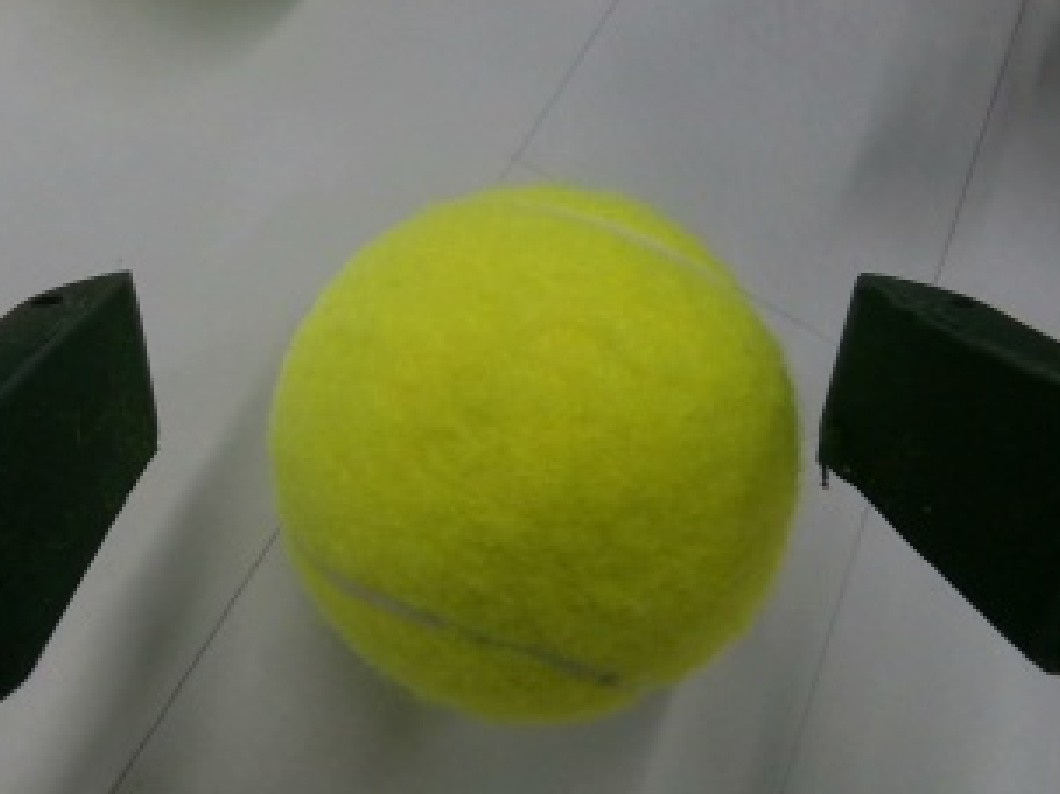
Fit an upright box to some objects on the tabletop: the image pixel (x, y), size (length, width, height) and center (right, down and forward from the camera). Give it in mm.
- yellow tennis ball: [533, 449]; [54, 51, 64]; [-5, 11, 99] mm

